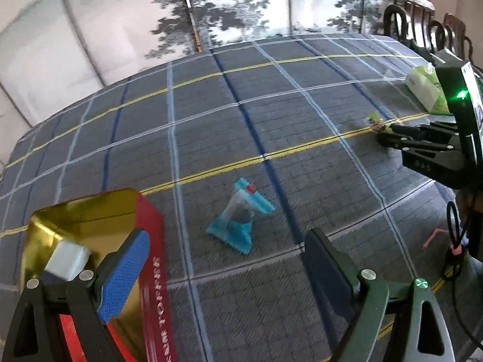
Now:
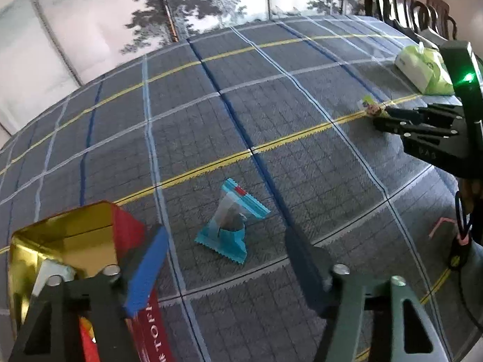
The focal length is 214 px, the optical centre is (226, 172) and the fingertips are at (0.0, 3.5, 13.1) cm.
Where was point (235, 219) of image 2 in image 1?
[244, 213]
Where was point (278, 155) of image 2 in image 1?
[287, 162]
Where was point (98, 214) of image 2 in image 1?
[121, 201]
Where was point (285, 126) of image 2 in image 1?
[295, 136]
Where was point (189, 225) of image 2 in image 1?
[202, 217]
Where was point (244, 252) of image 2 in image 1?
[249, 244]
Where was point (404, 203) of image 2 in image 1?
[400, 213]
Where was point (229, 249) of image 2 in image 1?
[236, 240]
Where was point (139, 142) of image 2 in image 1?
[162, 141]
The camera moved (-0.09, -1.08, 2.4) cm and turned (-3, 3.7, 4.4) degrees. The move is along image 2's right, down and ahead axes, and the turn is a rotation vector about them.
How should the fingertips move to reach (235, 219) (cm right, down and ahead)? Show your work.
Match in image 1: (244, 213)
Lens distortion: small
With the camera's turn undone = (244, 213) rotated by (3, -3.7, -4.4) degrees = (233, 200)
Shift in y = 200 - 219 = -19 px
Pixels from centre = 200 - 172 = 28 px
Depth = (focal length × move down - pixels from centre × move ahead) / shift = (214 × (-1.08) - 28 × 2.4) / (-19) = (-231.12 - 67.2) / (-19) = -298.32 / (-19) = 15.7 cm
Right of the camera = (x - centre x) × depth / focal length = (235 - 226) × 15.7 / 214 = 0.7 cm
Down from the camera = (y - centre y) × depth / focal length = (219 - 172) × 15.7 / 214 = 3.4 cm
From the fingertips = (right, down, depth) - fingertips = (0.7, 3.4, 15.7) - (0.0, 3.5, 13.1) = (0.7, -0.1, 2.6) cm
If I closed now, would that point be between the fingertips? no
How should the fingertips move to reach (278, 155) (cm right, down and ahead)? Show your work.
Match in image 1: (287, 162)
Lens distortion: small
With the camera's turn undone = (287, 162) rotated by (3, -3.7, -4.4) degrees = (271, 147)
Shift in y = 147 - 155 = -8 px, too small to triangulate
Estimated depth ≈ 20.9 cm
Right of the camera = (x - centre x) × depth / focal length = (278 - 226) × 20.9 / 214 = 5.1 cm
Down from the camera = (y - centre y) × depth / focal length = (155 - 172) × 20.9 / 214 = -1.7 cm
From the fingertips = (right, down, depth) - fingertips = (5.1, -1.7, 20.9) - (0.0, 3.5, 13.1) = (5.1, -5.2, 7.8) cm
If I closed now, would that point be between the fingertips? no
